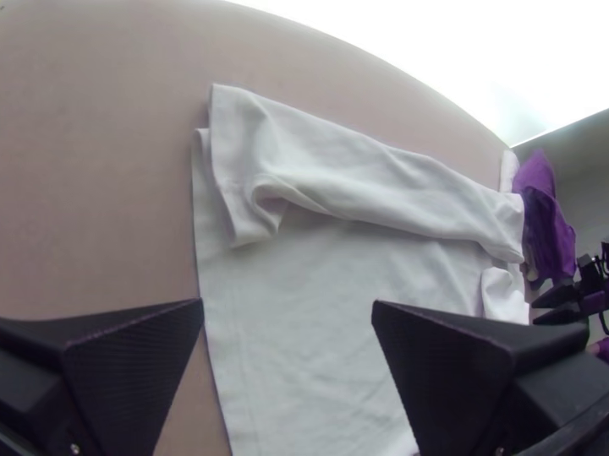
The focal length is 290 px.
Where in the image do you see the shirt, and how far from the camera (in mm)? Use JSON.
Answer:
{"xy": [325, 278], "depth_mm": 249}

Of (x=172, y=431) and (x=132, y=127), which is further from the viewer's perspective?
(x=132, y=127)

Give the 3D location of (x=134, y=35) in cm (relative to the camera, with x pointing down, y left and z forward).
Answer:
(-18.9, 16.1, 20.1)

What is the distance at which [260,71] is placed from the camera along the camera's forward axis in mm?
267

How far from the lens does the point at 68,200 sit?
15.4 cm

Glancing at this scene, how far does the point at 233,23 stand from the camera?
10.48 inches

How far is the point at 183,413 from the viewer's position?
16.2cm

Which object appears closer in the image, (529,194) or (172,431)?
(172,431)

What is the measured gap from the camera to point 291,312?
0.225 metres

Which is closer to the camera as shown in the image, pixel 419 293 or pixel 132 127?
pixel 132 127

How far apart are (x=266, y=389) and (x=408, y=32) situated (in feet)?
2.100

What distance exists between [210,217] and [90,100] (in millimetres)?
145

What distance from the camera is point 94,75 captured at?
17.6 centimetres

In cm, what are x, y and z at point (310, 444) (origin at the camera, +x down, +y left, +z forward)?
(18.9, -0.9, 20.4)

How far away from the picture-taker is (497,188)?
541mm

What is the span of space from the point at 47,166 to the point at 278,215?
184mm

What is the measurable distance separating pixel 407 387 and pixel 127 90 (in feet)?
0.883

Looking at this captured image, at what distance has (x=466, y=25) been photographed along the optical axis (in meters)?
0.438
